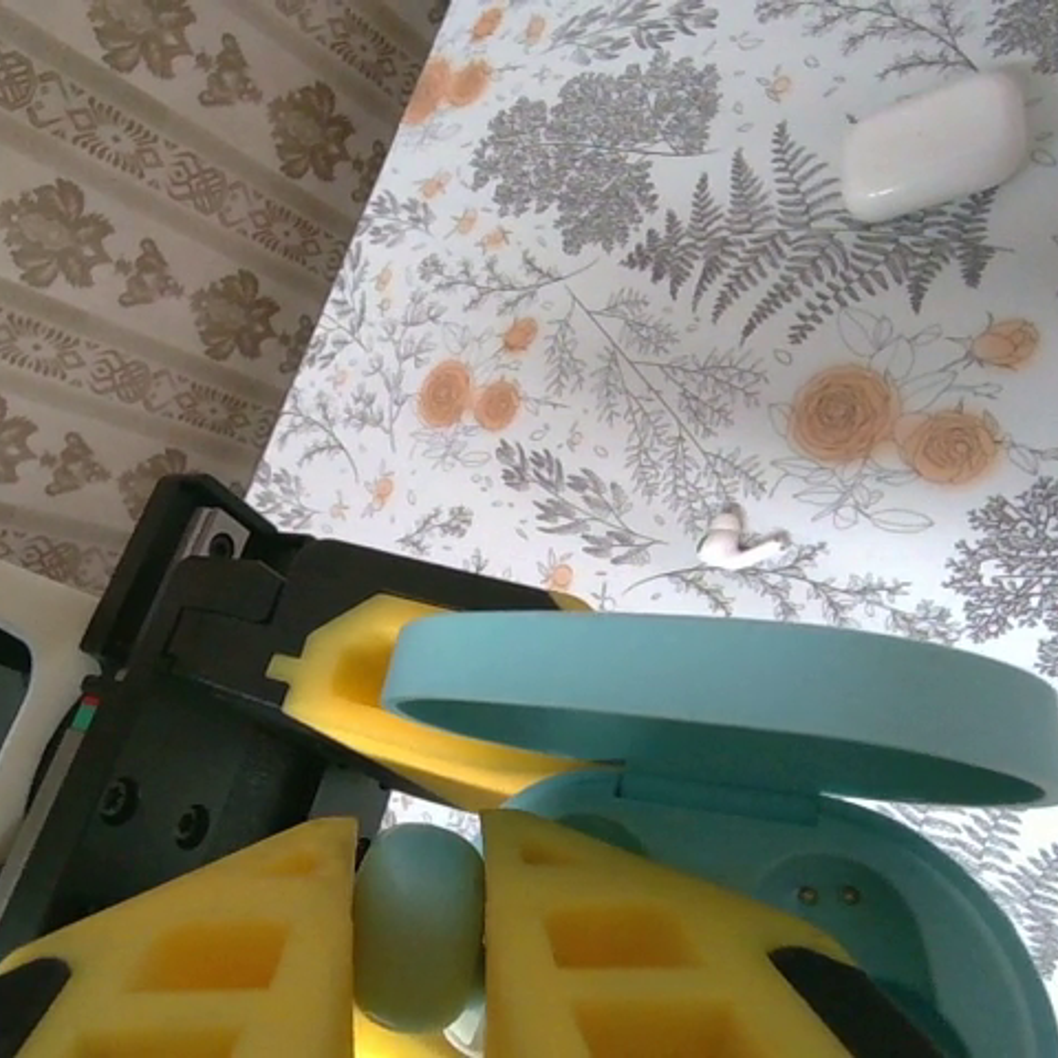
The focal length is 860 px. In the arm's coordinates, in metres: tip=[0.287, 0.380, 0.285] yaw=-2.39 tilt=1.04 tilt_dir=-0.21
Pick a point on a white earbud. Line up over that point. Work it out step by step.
White earbud: at (732, 538)
Spot straight below the gripper: (986, 833)
Offset right in the image ≈ -0.065 m
Offset up in the image ≈ 0.115 m
Image right, in the arm's axes = (cos(yaw), sin(yaw)) = (cos(-2.39), sin(-2.39)) = (-0.731, -0.683)
Image up, in the arm's axes = (-sin(yaw), cos(yaw)) = (0.683, -0.731)
Move = offset right × image right + offset up × image up = -0.065 × (-0.731, -0.683) + 0.115 × (0.683, -0.731) = (0.126, -0.040) m
Goal = tip + move = (0.287, 0.380) + (0.126, -0.040) = (0.413, 0.340) m
Length of the move = √(0.126² + (-0.040)²) = 0.132 m
Lined up before moving (within 0.02 m)? 0.132 ≥ 0.02, so no
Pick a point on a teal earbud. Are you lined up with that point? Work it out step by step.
Teal earbud: at (417, 922)
Spot straight below the gripper: (986, 833)
Offset right in the image ≈ 0.010 m (as if seen from straight overhead; perspective puts the point's pixel left of the landing spot)
Offset up in the image ≈ -0.005 m
Image right, in the arm's axes = (cos(yaw), sin(yaw)) = (cos(-2.39), sin(-2.39)) = (-0.731, -0.683)
Image up, in the arm's axes = (-sin(yaw), cos(yaw)) = (0.683, -0.731)
Move = offset right × image right + offset up × image up = 0.010 × (-0.731, -0.683) + (-0.005) × (0.683, -0.731) = (-0.011, -0.003) m
Goal = tip + move = (0.287, 0.380) + (-0.011, -0.003) = (0.276, 0.377) m
Length of the move = √((-0.011)² + (-0.003)²) = 0.011 m
Lined up (within 0.02 m)? 0.011 < 0.02, so yes
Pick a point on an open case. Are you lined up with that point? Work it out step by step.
Open case: at (862, 882)
Spot straight below the gripper: (986, 833)
Offset right in the image ≈ 0.036 m (as if seen from straight overhead; perspective puts the point's pixel left of the landing spot)
Offset up in the image ≈ -0.004 m
Image right, in the arm's axes = (cos(yaw), sin(yaw)) = (cos(-2.39), sin(-2.39)) = (-0.731, -0.683)
Image up, in the arm's axes = (-sin(yaw), cos(yaw)) = (0.683, -0.731)
Move = offset right × image right + offset up × image up = 0.036 × (-0.731, -0.683) + (-0.004) × (0.683, -0.731) = (-0.029, -0.022) m
Goal = tip + move = (0.287, 0.380) + (-0.029, -0.022) = (0.258, 0.358) m
Length of the move = √((-0.029)² + (-0.022)²) = 0.036 m
Lined up (within 0.02 m)? 0.036 ≥ 0.02, so no
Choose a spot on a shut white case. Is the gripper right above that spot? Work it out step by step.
Shut white case: at (935, 144)
Spot straight below the gripper: (986, 833)
Offset right in the image ≈ 0.039 m (as if seen from straight overhead; perspective puts the point's pixel left of the landing spot)
Offset up in the image ≈ 0.237 m
Image right, in the arm's axes = (cos(yaw), sin(yaw)) = (cos(-2.39), sin(-2.39)) = (-0.731, -0.683)
Image up, in the arm's axes = (-sin(yaw), cos(yaw)) = (0.683, -0.731)
Move = offset right × image right + offset up × image up = 0.039 × (-0.731, -0.683) + 0.237 × (0.683, -0.731) = (0.133, -0.200) m
Goal = tip + move = (0.287, 0.380) + (0.133, -0.200) = (0.420, 0.180) m
Length of the move = √(0.133² + (-0.200)²) = 0.240 m
Lined up (within 0.02 m)? 0.240 ≥ 0.02, so no
